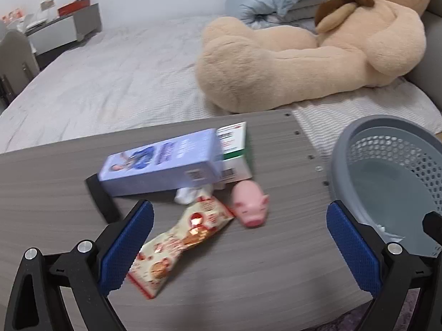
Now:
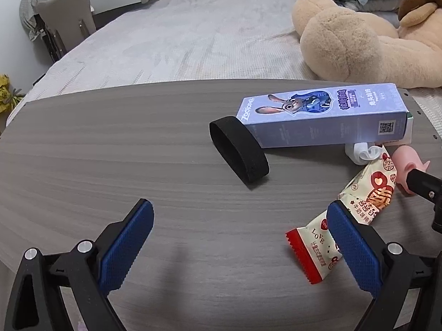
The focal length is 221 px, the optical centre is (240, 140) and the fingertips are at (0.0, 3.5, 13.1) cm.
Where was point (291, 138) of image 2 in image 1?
[133, 188]
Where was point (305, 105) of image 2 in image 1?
[137, 161]
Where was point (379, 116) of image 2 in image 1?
[182, 168]
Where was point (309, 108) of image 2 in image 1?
[137, 164]
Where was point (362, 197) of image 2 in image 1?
[181, 235]
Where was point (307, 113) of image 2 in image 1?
[134, 170]
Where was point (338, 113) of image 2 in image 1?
[152, 169]
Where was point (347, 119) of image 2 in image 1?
[159, 172]
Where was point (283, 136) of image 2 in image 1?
[126, 187]
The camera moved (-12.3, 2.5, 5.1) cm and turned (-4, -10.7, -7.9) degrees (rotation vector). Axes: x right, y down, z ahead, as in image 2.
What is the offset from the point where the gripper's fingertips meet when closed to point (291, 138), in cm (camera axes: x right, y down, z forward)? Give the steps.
Match in image 1: (133, 188)
Lens distortion: too large to triangulate
Depth by eye ≈ 18.6 cm
Right of the camera = (x - centre x) · depth / focal length = (291 - 240) · 18.6 / 221 = 4.3 cm
Down from the camera = (y - centre y) · depth / focal length = (138 - 140) · 18.6 / 221 = -0.2 cm
From the fingertips = (right, down, depth) - fingertips = (4.3, -0.2, 18.6) - (0.0, 3.5, 13.1) = (4.3, -3.7, 5.5) cm
Between the fingers? no
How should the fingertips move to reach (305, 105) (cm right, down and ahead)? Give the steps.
Match in image 1: (137, 161)
Lens distortion: too large to triangulate
Depth by eye ≈ 18.0 cm
Right of the camera ≈ 5.5 cm
Down from the camera ≈ -3.0 cm
From the fingertips = (right, down, depth) - fingertips = (5.5, -3.0, 18.0) - (0.0, 3.5, 13.1) = (5.5, -6.5, 4.9) cm
Between the fingers? no
